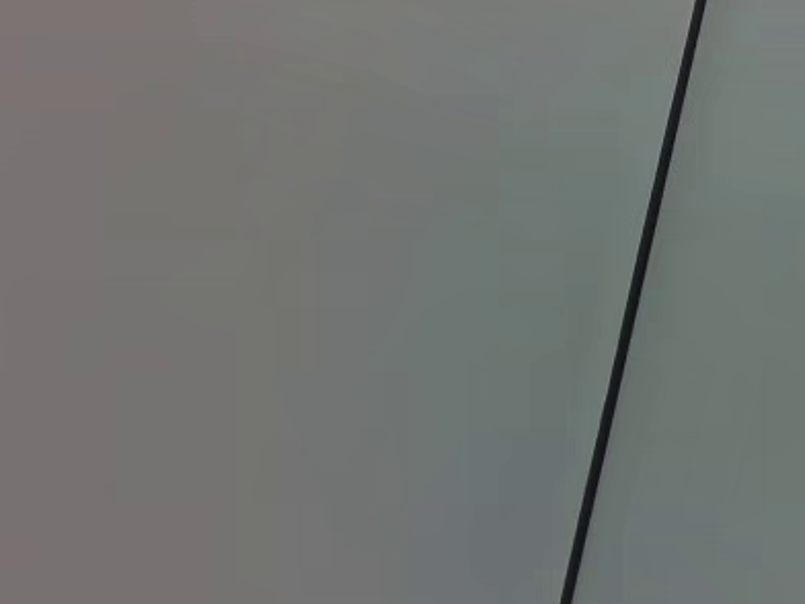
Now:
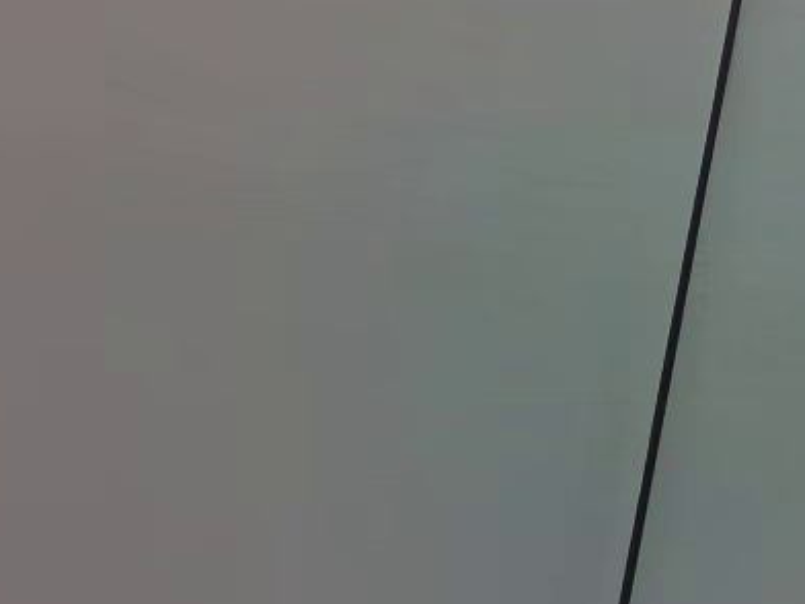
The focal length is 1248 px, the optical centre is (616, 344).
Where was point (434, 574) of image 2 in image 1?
[359, 477]
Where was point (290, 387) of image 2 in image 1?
[193, 252]
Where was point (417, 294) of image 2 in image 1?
[349, 151]
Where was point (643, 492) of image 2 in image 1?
[607, 392]
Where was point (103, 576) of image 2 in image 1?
out of view
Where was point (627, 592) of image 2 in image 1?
[584, 506]
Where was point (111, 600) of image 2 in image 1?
out of view
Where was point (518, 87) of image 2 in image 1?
out of view
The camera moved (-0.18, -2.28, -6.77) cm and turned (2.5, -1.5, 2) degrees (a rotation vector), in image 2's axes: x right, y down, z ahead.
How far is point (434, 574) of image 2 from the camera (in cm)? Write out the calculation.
Match in image 1: (359, 477)
Lens distortion: small
Corrected for the turn = (359, 477) rotated by (-2.5, 1.5, -2) degrees = (397, 540)
Shift in x = 397 - 434 = -37 px
Pixels from centre = 397 - 616 = -219 px
Depth = (focal length · move right - pixels from centre · move ahead) / shift = (1248 · (-0.18) - (-219) · (-6.77)) / (-37) = (-224.64 - 1482.63) / (-37) = -1707.27 / (-37) = 46.1 cm
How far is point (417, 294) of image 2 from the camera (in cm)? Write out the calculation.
Match in image 1: (349, 151)
Lens distortion: small
Corrected for the turn = (349, 151) rotated by (-2.5, 1.5, -2) degrees = (379, 216)
Shift in y = 216 - 294 = -78 px
Pixels from centre = 216 - 344 = -128 px
Depth = (focal length · move down - pixels from centre · move ahead) / shift = (1248 · (-2.28) - (-128) · (-6.77)) / (-78) = (-2845.44 - 866.56) / (-78) = -3712 / (-78) = 47.6 cm
